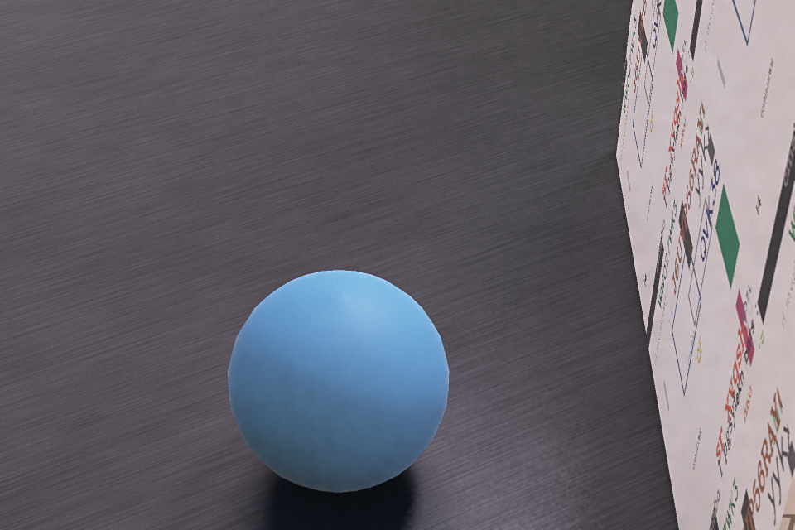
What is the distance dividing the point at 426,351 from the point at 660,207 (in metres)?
0.110

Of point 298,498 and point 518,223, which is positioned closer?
point 298,498

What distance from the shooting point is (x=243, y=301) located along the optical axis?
0.518 m

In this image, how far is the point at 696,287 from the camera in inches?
16.39

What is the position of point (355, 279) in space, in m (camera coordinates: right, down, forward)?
(-0.012, 0.004, 0.425)

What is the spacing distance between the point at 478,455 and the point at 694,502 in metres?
0.076

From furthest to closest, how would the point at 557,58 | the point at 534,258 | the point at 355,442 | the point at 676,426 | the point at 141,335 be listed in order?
1. the point at 557,58
2. the point at 534,258
3. the point at 141,335
4. the point at 676,426
5. the point at 355,442

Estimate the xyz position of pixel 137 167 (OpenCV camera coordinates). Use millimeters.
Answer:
(-105, -39, 584)

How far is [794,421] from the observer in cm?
30.5

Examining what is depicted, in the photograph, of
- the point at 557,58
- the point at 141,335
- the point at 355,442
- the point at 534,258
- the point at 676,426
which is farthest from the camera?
the point at 557,58

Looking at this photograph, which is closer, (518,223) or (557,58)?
(518,223)

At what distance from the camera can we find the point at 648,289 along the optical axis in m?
0.503

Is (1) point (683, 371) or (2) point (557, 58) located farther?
(2) point (557, 58)

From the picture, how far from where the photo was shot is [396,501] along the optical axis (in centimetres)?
44.4

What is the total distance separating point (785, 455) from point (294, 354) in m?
0.149

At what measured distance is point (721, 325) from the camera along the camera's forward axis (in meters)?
0.380

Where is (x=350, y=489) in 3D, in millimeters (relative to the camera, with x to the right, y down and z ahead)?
(-14, 66, 426)

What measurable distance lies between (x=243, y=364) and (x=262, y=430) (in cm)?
2.0

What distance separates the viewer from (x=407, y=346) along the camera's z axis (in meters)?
0.414

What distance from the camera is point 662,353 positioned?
0.470 m

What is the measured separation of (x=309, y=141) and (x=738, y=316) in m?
0.275

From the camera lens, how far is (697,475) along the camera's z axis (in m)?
0.408

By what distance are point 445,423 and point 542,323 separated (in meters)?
0.061
